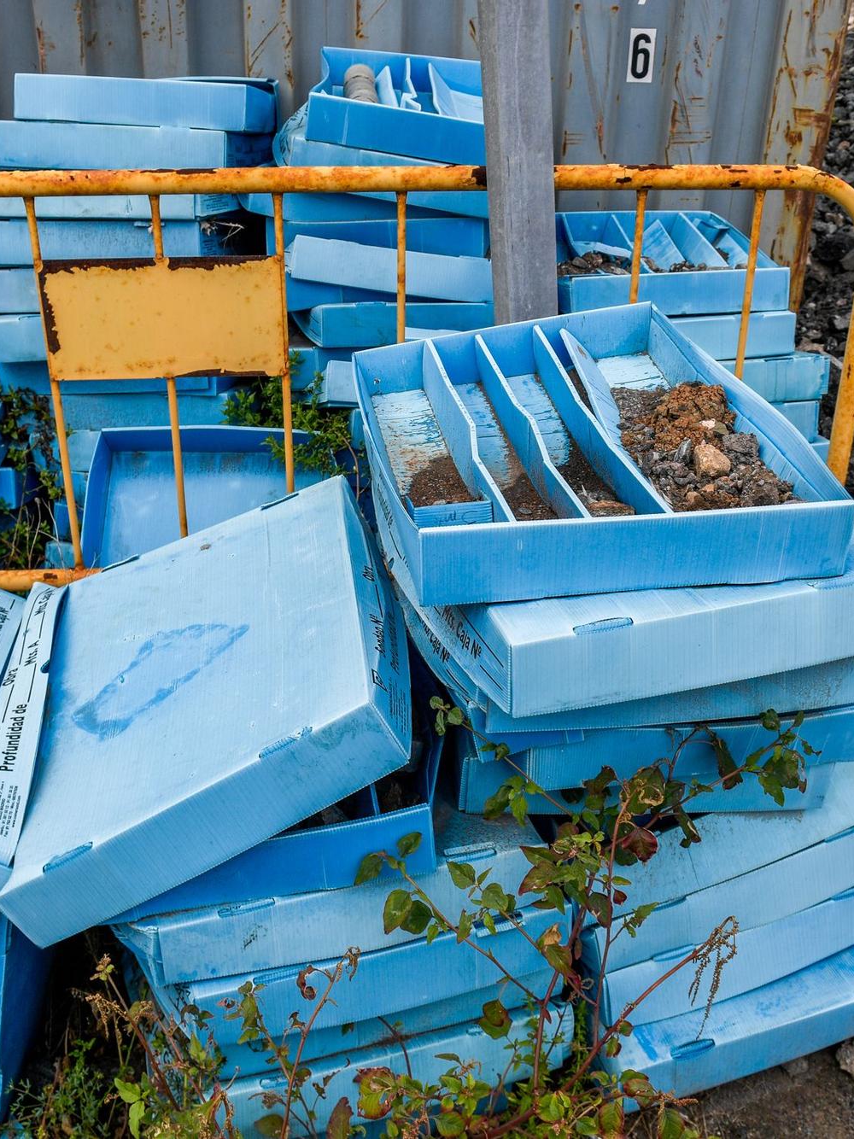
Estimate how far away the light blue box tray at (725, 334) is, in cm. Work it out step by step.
Edge pixels: (674, 327), (795, 318)
Actual span ~ 37.0 cm
Apparent span = sqrt((795 - 674)**2 + (327 - 318)**2) = 121 px
Focal length ~ 1090 px
Depth = focal length * actual span / apparent span = 1090 * 37.0 / 121 = 333.3 cm
